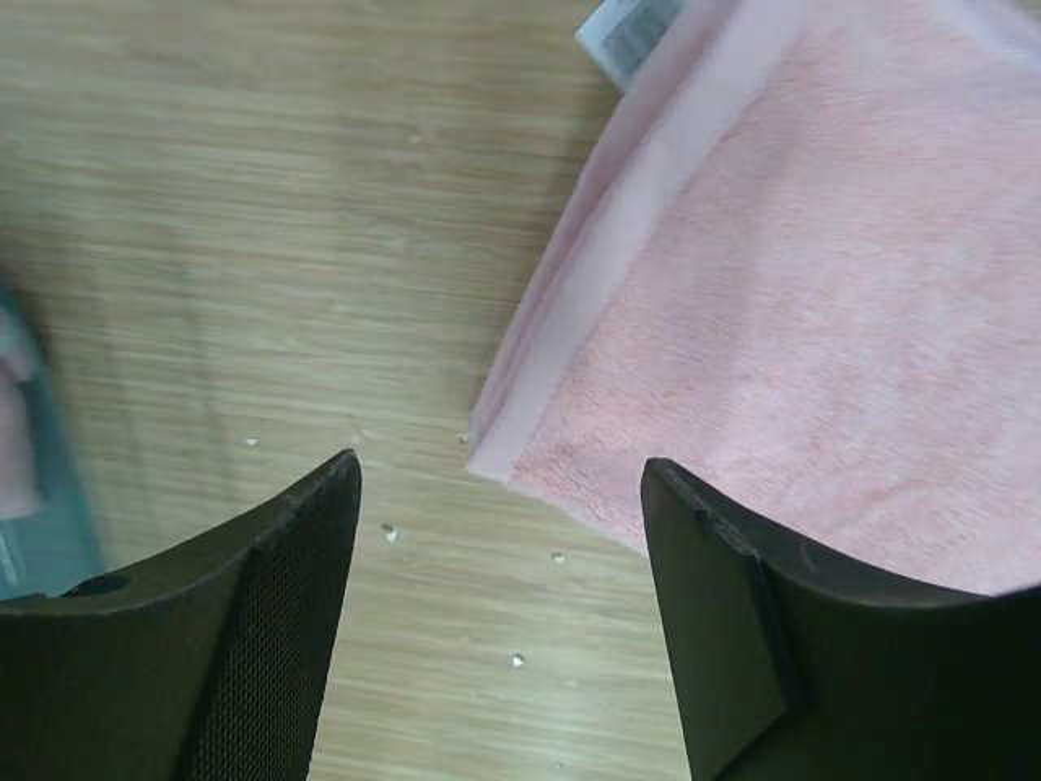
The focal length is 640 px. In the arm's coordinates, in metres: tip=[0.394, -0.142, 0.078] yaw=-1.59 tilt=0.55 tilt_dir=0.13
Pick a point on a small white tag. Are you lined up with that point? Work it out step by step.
Small white tag: at (623, 31)
Going straight down, the gripper lands at: (525, 391)
Offset right in the picture ≈ 0.026 m
Offset up in the picture ≈ 0.104 m
Picture right, in the arm's axes = (cos(yaw), sin(yaw)) = (cos(-1.59), sin(-1.59)) = (-0.019, -1.000)
Picture up, in the arm's axes = (-sin(yaw), cos(yaw)) = (1.000, -0.019)
Move = offset right × picture right + offset up × picture up = 0.026 × (-0.019, -1.000) + 0.104 × (1.000, -0.019) = (0.104, -0.028) m
Target = tip + move = (0.394, -0.142) + (0.104, -0.028) = (0.498, -0.170) m
Distance to move = √(0.104² + (-0.028)²) = 0.108 m
Lined up (within 0.02 m)? 0.108 ≥ 0.02, so no
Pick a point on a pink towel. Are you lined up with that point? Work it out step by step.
Pink towel: at (783, 300)
Going straight down, the gripper lands at: (525, 391)
Offset right in the picture ≈ 0.080 m
Offset up in the picture ≈ 0.029 m
Picture right, in the arm's axes = (cos(yaw), sin(yaw)) = (cos(-1.59), sin(-1.59)) = (-0.019, -1.000)
Picture up, in the arm's axes = (-sin(yaw), cos(yaw)) = (1.000, -0.019)
Move = offset right × picture right + offset up × picture up = 0.080 × (-0.019, -1.000) + 0.029 × (1.000, -0.019) = (0.027, -0.081) m
Target = tip + move = (0.394, -0.142) + (0.027, -0.081) = (0.421, -0.223) m
Distance to move = √(0.027² + (-0.081)²) = 0.085 m
Lined up (within 0.02 m)? 0.085 ≥ 0.02, so no
